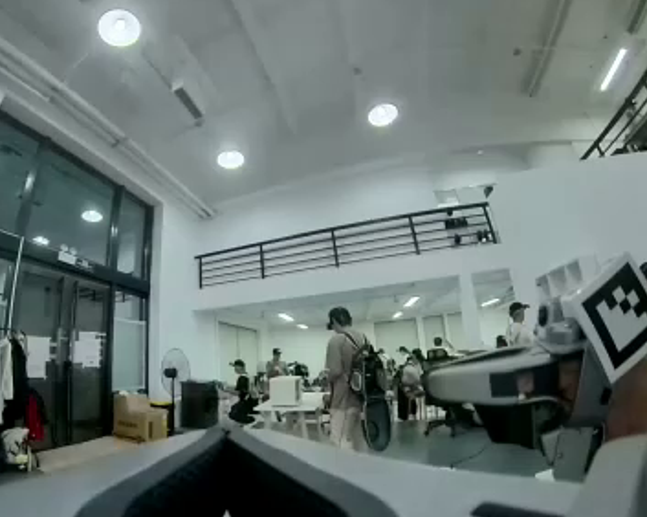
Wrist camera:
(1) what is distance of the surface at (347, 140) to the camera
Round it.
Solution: 240 in
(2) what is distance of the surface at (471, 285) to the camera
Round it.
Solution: 209 in
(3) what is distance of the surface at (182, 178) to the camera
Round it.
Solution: 228 in
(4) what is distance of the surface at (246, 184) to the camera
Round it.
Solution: 263 in
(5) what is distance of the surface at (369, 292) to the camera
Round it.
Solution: 228 in
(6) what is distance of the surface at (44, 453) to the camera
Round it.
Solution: 68 in
